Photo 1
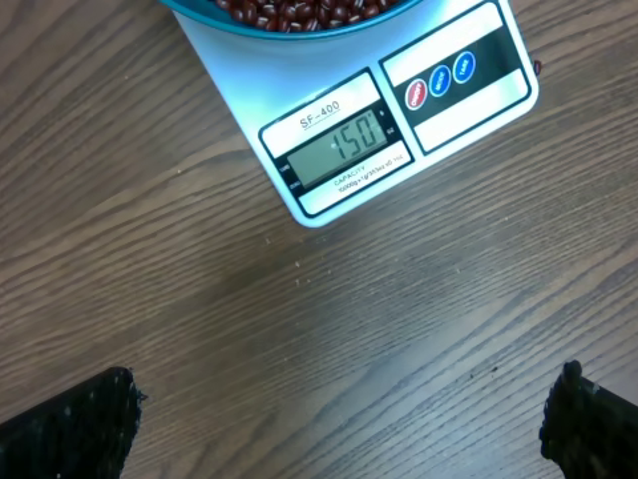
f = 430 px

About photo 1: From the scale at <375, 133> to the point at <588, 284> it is 165mm.
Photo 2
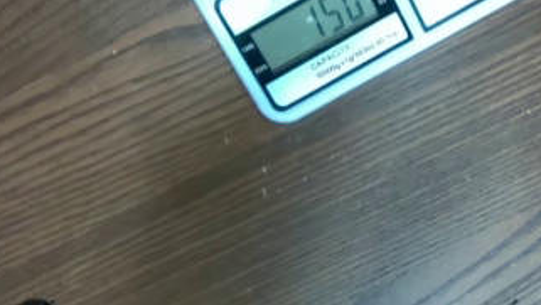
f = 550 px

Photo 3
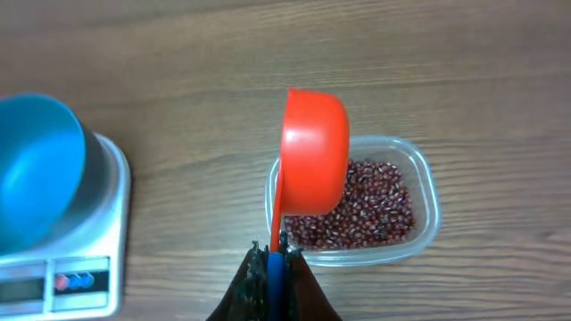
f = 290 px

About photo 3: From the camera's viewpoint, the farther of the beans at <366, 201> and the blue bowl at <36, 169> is the blue bowl.
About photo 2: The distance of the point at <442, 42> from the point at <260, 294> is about 152mm.
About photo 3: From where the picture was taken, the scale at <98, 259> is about 324mm away.
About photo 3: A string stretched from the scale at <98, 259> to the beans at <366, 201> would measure 303mm.
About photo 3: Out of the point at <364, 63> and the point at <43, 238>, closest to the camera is the point at <43, 238>.
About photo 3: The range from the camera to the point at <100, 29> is 472mm.
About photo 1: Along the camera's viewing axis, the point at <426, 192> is 254mm out.
